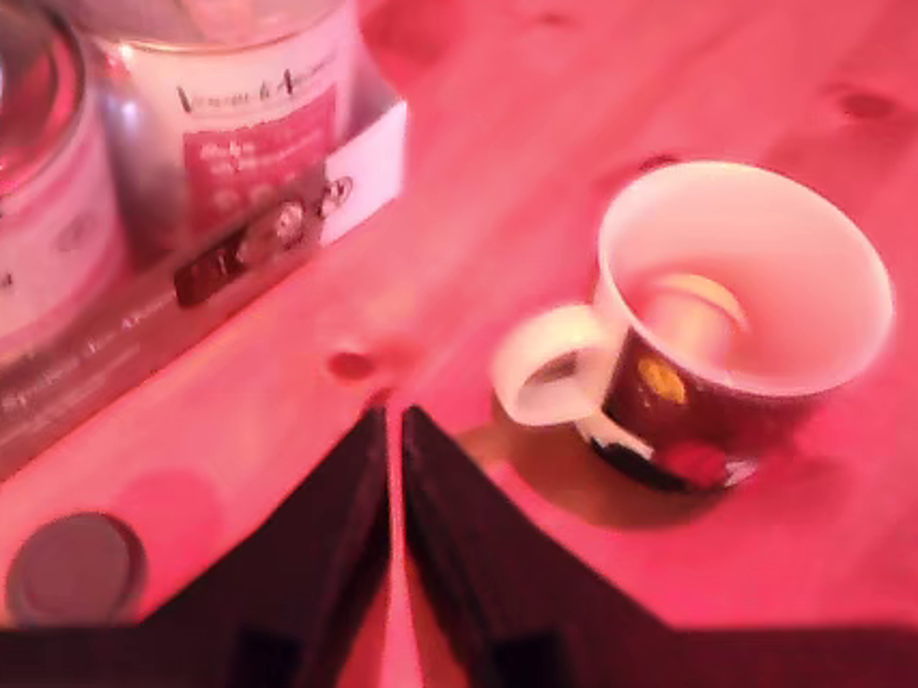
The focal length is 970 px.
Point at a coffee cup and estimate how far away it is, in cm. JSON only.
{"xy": [736, 347], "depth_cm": 32.4}
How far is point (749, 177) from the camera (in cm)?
30.1
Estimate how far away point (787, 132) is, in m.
0.426
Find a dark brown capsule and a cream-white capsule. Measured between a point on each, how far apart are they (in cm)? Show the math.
Dark brown capsule: at (76, 566), depth ≈ 25.3 cm
Cream-white capsule: at (689, 319), depth ≈ 31.3 cm
Offset across the image ≈ 18.9 cm
Depth offset = 31.3 - 25.3 = 6.0 cm
Straight-line distance = √(offset across the image² + depth offset²) = √(18.9² + 6.0²) = 19.8 cm
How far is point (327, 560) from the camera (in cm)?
8.7
